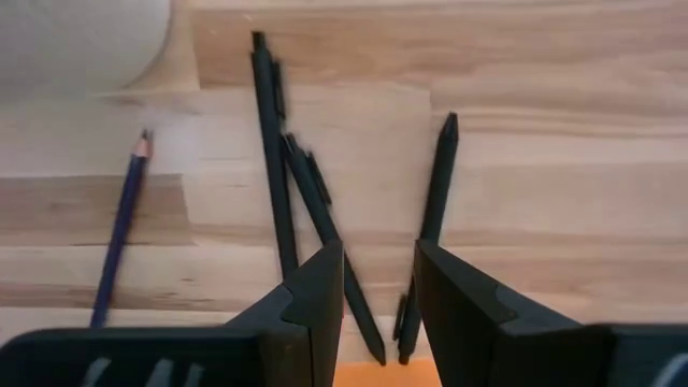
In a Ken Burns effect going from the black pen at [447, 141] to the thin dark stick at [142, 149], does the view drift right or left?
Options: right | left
left
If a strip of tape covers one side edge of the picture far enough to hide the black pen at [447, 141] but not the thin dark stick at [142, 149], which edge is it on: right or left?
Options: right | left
right
